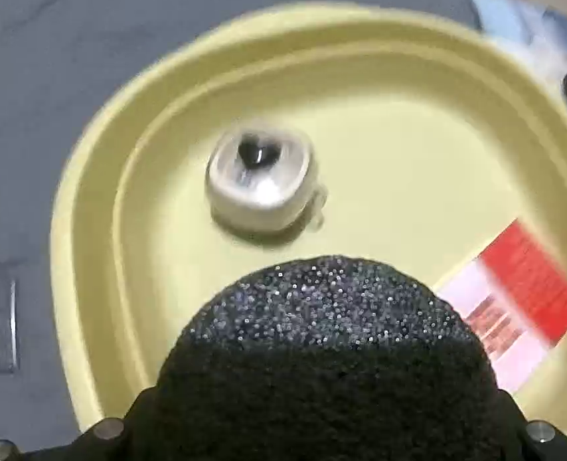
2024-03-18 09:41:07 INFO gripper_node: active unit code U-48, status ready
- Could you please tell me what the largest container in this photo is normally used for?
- A shallow tray like this is normally used for holding or carrying small items.
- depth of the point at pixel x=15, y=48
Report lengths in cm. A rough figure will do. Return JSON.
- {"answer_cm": 24}
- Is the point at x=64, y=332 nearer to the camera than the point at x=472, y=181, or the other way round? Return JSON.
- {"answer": "point at x=64, y=332"}
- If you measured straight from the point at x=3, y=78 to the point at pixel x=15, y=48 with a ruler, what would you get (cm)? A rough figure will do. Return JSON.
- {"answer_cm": 3}
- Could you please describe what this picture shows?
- A pale yellow tray on a dark grey surface holds a small, shiny whitish rounded object with a dark spot on top and a red and white label, with a dark, speckled gripper part in the foreground.
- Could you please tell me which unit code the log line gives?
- The unit code is U-48.
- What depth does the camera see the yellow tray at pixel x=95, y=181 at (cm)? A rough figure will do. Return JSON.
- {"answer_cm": 16}
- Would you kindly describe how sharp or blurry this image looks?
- The image is rather soft and slightly blurry, with little fine detail.
